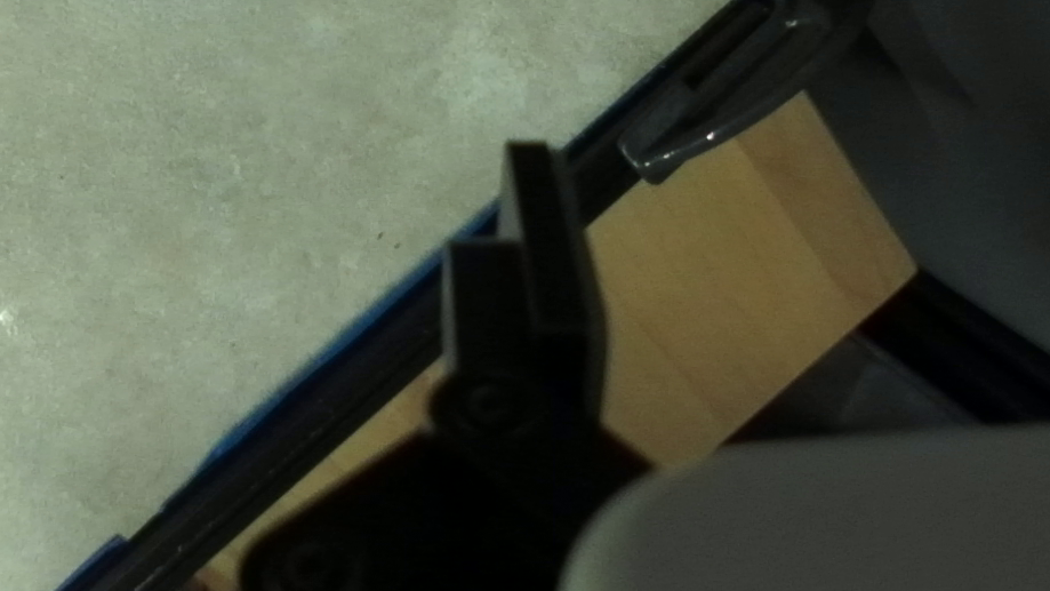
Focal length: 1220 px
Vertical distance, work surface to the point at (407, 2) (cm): 0.0
